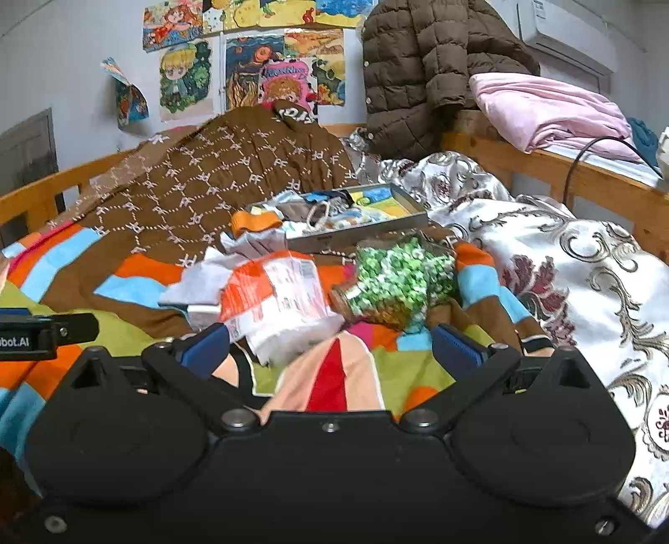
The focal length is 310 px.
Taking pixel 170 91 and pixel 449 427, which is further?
pixel 170 91

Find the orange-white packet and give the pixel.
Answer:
(276,293)

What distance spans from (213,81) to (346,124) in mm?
663

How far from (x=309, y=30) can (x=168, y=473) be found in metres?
1.596

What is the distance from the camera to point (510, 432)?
0.161 ft

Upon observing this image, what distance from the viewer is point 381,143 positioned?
99.6 centimetres

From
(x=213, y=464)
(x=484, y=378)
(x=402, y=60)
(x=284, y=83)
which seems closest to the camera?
(x=213, y=464)

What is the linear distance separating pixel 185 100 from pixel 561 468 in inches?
61.85

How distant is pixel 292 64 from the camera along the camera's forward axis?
1.167m

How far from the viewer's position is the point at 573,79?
48.00 inches

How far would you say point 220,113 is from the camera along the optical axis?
119.1cm

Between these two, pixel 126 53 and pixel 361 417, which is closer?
pixel 361 417

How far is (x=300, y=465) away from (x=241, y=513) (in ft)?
0.044

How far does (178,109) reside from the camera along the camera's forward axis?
113.8cm

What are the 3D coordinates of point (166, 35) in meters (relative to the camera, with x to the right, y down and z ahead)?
(-0.831, -1.149, 0.970)

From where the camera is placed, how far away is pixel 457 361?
0.353ft

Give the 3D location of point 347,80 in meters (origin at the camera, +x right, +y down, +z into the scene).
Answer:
(0.028, -0.908, 1.241)

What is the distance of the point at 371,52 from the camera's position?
2.995ft
